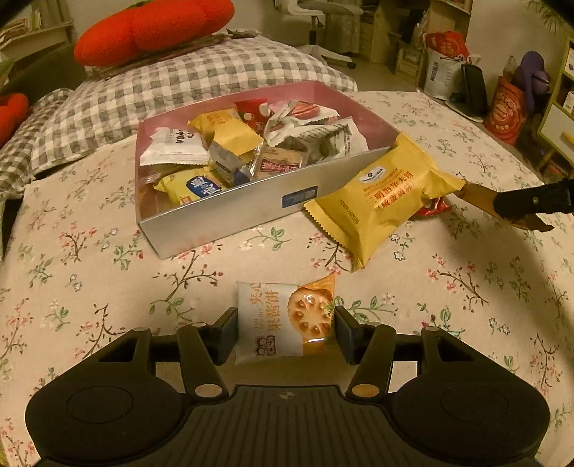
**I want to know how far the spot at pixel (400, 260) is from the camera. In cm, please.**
19.8cm.

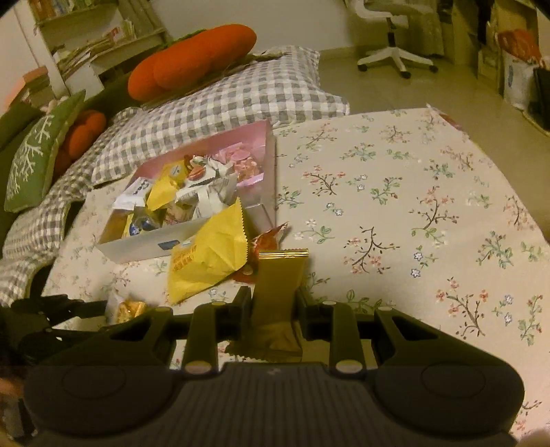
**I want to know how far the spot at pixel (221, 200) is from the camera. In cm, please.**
27.3cm.

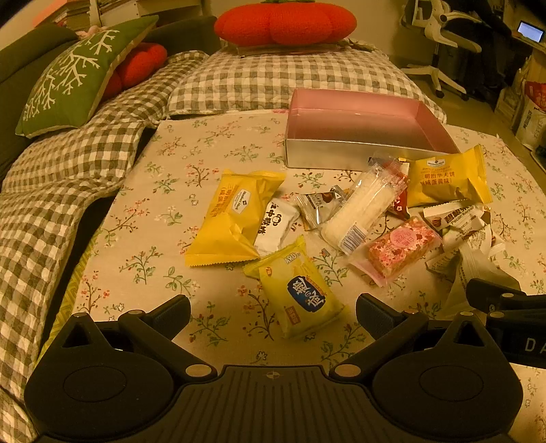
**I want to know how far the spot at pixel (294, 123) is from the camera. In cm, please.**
40.7cm.

